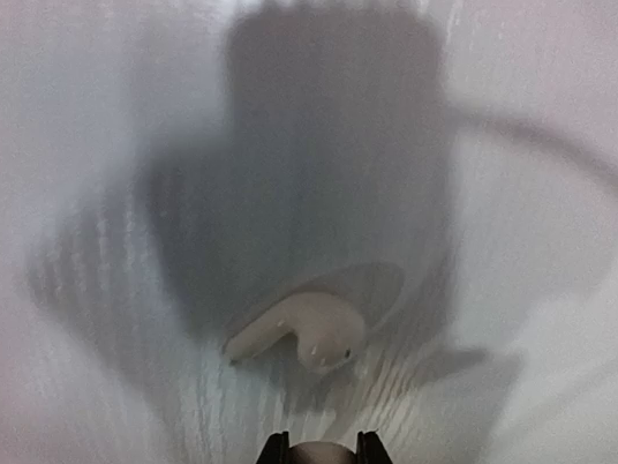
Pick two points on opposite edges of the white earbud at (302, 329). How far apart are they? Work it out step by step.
Actual size ~ 2.8 cm
Endpoints: (249, 323), (364, 338)
Size in the image = sqrt((364 - 249)**2 + (338 - 323)**2) = 116 px
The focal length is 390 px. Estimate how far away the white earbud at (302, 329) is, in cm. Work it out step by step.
Distance from the camera = focal length * actual size / size in the image = 390 * 2.8 / 116 = 9.4 cm
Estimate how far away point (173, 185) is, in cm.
7.3
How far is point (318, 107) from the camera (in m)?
0.068
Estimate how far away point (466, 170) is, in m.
0.076
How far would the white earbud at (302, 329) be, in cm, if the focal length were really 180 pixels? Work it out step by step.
Distance from the camera = focal length * actual size / size in the image = 180 * 2.8 / 116 = 4.3 cm
